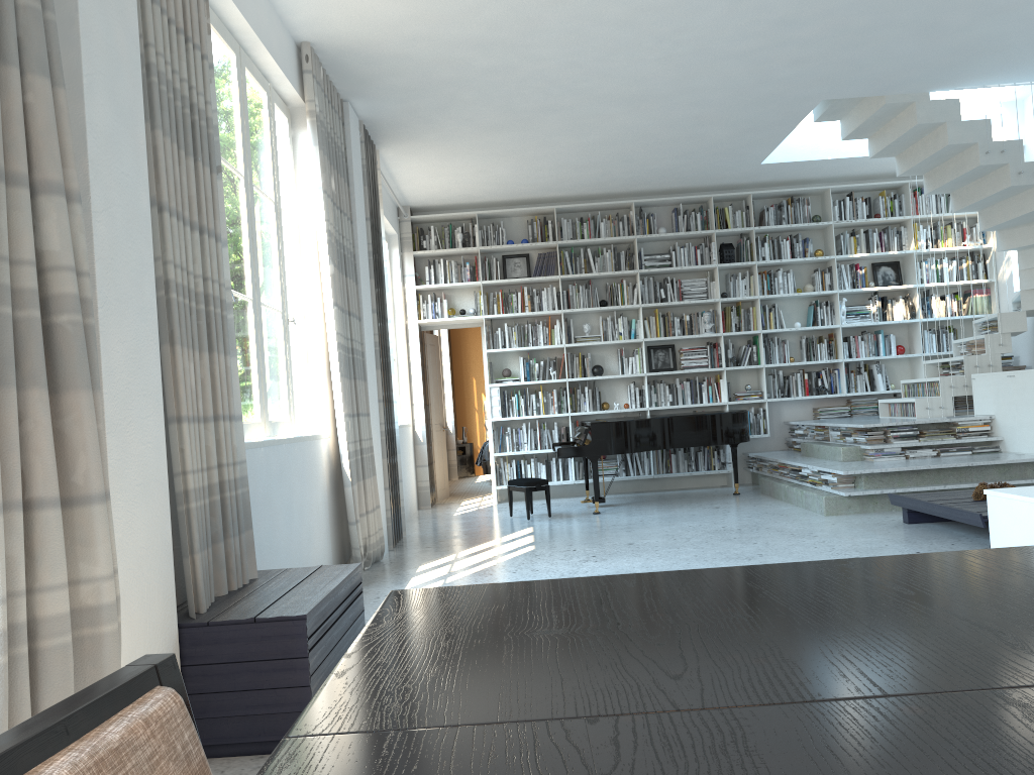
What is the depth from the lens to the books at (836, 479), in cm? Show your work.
Edges: (821, 478), (854, 480)
Actual size parallel to the image plane ≈ 26.7 cm
Size in the image = √((854 − 821)² + (480 − 478)²) = 33 px
Focal length ≈ 900 px
Depth = focal length × actual size ÷ size in the image = 900 × 26.7 ÷ 33 = 728.2 cm
